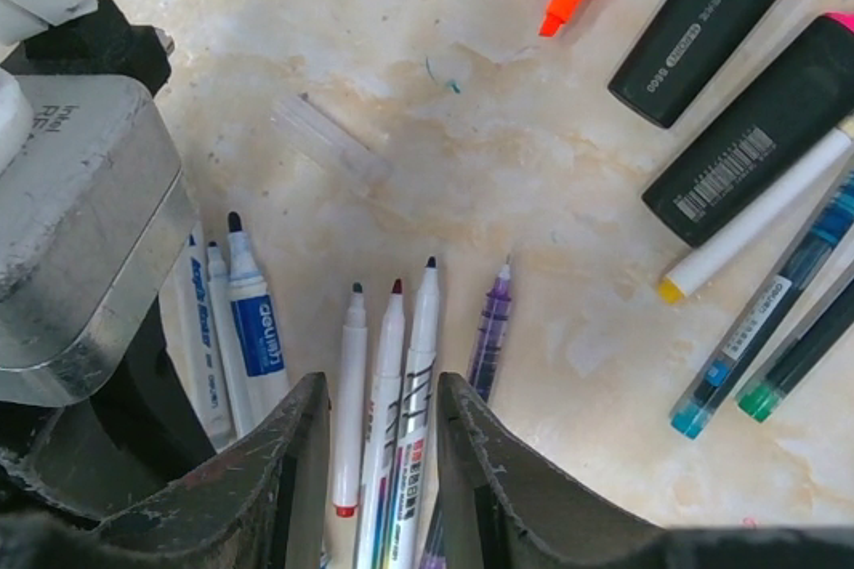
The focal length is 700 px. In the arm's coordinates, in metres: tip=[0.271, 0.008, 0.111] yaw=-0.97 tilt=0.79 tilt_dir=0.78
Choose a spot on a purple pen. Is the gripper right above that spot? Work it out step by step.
Purple pen: pixel (499, 298)
Where the gripper would land: (436, 326)
Gap right in the picture ~ 0.022 m
Gap up in the picture ~ 0.011 m
Picture right, in the arm's axes = (cos(yaw), sin(yaw)) = (cos(-0.97), sin(-0.97)) = (0.565, -0.825)
Picture up, in the arm's axes = (-sin(yaw), cos(yaw)) = (0.825, 0.565)
Move = gap right * picture right + gap up * picture up = 0.022 * (0.565, -0.825) + 0.011 * (0.825, 0.565) = (0.022, -0.012) m
New position = tip + move = (0.271, 0.008) + (0.022, -0.012) = (0.293, -0.004) m
Distance to move = sqrt(0.022**2 + (-0.012)**2) = 0.025 m
Lined up (within 0.02 m)? 0.025 >= 0.02, so no
